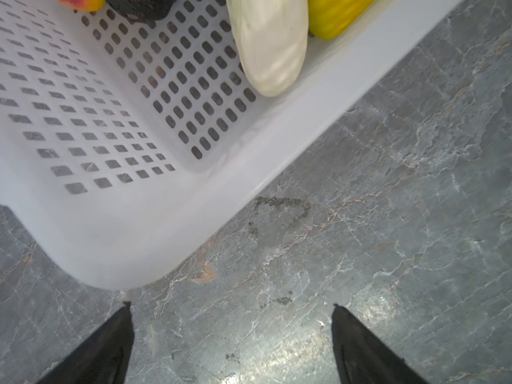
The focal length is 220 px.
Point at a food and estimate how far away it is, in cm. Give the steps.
Pixel: (269, 24)
Edges: (237, 48), (306, 48)
Size in pixels = 306 - 237 = 69 px
Real size ≈ 3.8 cm
Depth = focal length × real size / size in pixels = 220 × 3.8 / 69 = 12.1 cm
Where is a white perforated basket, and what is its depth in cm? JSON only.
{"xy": [107, 121], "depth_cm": 14.4}
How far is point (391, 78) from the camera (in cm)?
15.5
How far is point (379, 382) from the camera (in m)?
0.065
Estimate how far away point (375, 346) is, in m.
0.071
